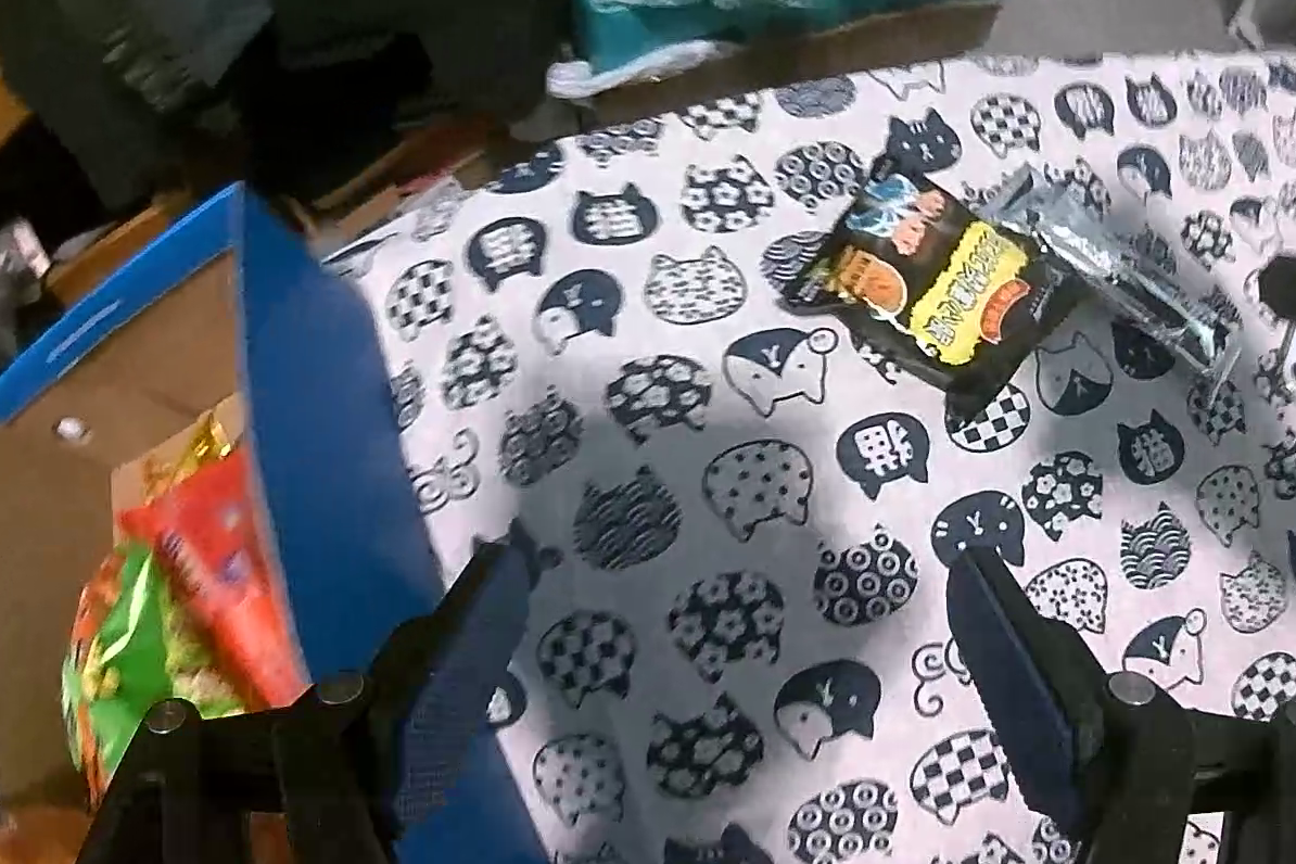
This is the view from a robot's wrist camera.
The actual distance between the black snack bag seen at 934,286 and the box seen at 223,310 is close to 29.8cm.
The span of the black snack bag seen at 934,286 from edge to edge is 9.3cm.
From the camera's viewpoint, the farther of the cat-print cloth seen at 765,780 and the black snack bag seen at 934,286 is the black snack bag.
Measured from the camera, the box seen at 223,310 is 22.0cm away.
